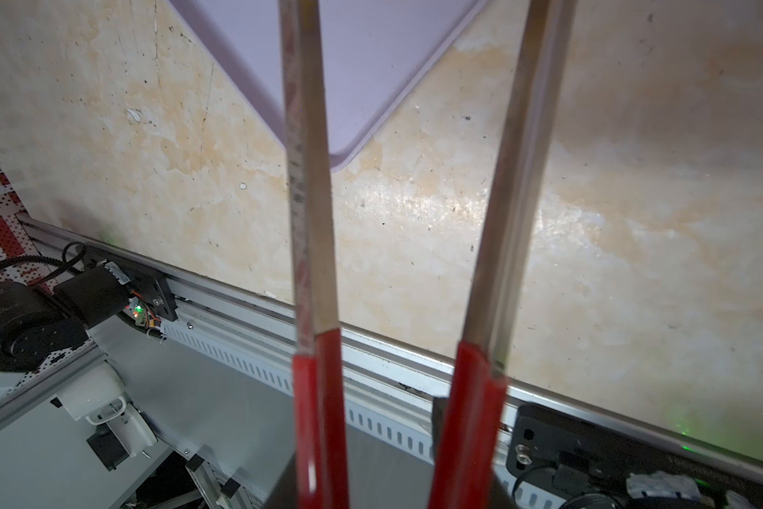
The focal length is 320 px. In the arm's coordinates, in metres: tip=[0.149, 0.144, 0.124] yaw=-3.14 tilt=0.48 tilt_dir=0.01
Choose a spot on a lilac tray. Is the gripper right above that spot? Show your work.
Lilac tray: pixel (394, 17)
Spot straight below the gripper: (474, 252)
Gap right in the picture ≈ -0.050 m
Gap up in the picture ≈ 0.110 m
Picture right, in the arm's axes = (cos(yaw), sin(yaw)) = (cos(-3.14), sin(-3.14)) = (-1.000, -0.002)
Picture up, in the arm's axes = (-sin(yaw), cos(yaw)) = (0.002, -1.000)
Move = gap right * picture right + gap up * picture up = -0.050 * (-1.000, -0.002) + 0.110 * (0.002, -1.000) = (0.050, -0.110) m
New position = tip + move = (0.149, 0.144) + (0.050, -0.110) = (0.199, 0.034) m
Length of the move = sqrt(0.050^2 + (-0.110)^2) = 0.121 m
Lined up (within 0.02 m)? 0.121 >= 0.02, so no
